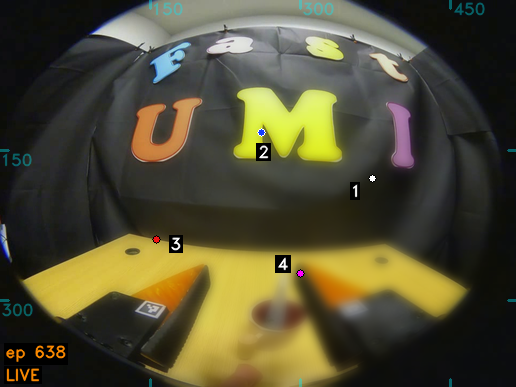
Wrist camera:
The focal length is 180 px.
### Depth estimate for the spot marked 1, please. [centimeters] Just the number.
49.6

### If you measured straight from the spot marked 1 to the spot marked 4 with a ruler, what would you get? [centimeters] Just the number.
53.1

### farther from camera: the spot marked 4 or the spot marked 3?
spot marked 3

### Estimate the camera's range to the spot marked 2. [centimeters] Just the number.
49.5

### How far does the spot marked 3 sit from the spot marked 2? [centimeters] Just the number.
56.6

